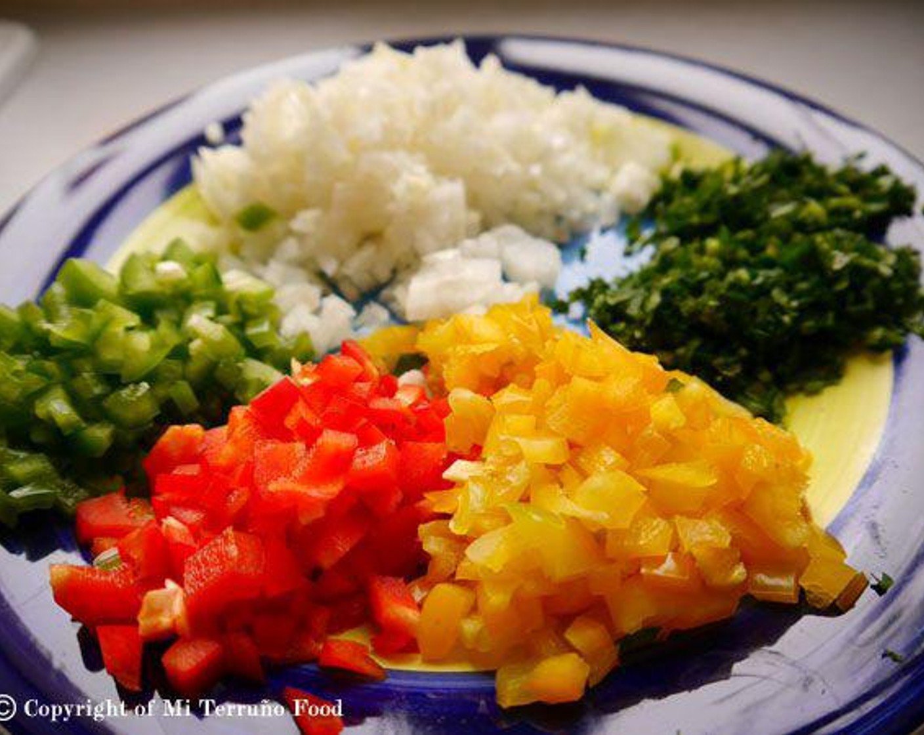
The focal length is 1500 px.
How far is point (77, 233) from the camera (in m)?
0.373
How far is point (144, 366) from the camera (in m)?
0.308
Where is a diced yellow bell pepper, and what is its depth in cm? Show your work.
Pixel: (600, 504)
Opposite edges: (386, 341), (863, 578)
Span in pixels = √((863 − 386)² + (578 − 341)²) = 533 px
True span ≈ 9.8 cm
Distance = focal length × true span ÷ span in pixels = 1500 × 9.8 ÷ 533 = 27.6 cm
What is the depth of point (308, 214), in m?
0.375
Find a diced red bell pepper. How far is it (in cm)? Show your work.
Pixel: (223, 573)
Opposite edges: (188, 608), (258, 538)
Span in pixels = √((258 − 188)² + (608 − 538)²) = 99 px
True span ≈ 1.8 cm
Distance = focal length × true span ÷ span in pixels = 1500 × 1.8 ÷ 99 = 27.3 cm
